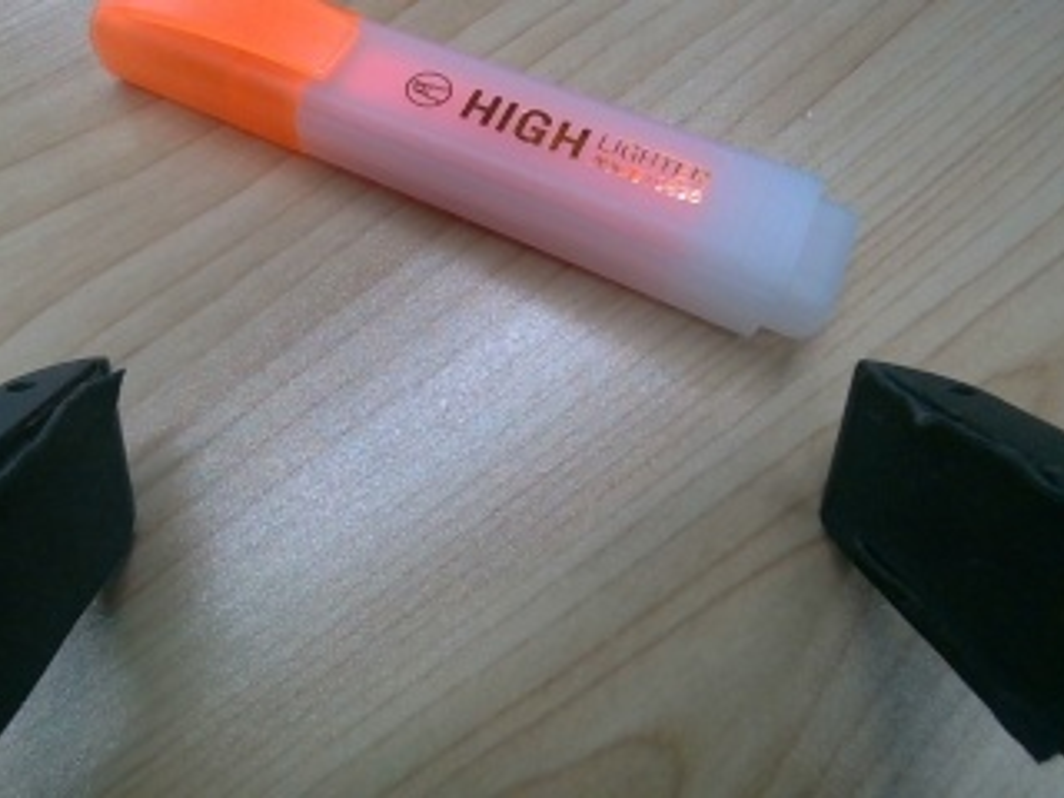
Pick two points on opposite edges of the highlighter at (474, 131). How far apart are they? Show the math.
Actual span ≈ 2.3 cm
Edge pixels: (447, 208), (497, 67)
Span in pixels = √((497 - 447)² + (208 - 67)²) = 150 px
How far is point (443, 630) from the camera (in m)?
0.090
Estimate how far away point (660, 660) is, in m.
0.089
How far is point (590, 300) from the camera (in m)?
0.109
